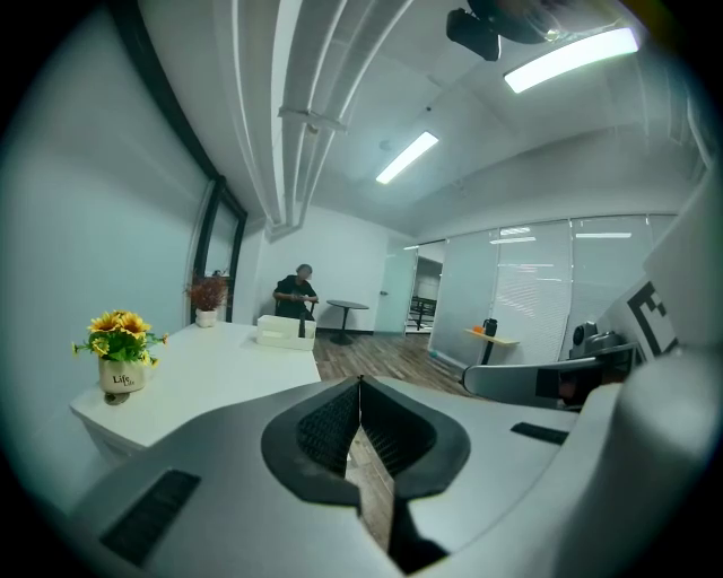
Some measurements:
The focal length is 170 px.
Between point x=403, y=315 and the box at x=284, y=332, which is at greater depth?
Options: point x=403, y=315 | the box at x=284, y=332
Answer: point x=403, y=315
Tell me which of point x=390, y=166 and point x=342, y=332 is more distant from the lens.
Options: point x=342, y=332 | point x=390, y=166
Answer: point x=342, y=332
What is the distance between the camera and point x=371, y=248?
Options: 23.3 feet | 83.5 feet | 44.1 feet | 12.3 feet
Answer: 12.3 feet
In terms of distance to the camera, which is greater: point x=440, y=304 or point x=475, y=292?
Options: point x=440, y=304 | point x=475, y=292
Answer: point x=440, y=304
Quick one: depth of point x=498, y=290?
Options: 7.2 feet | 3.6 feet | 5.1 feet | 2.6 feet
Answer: 7.2 feet
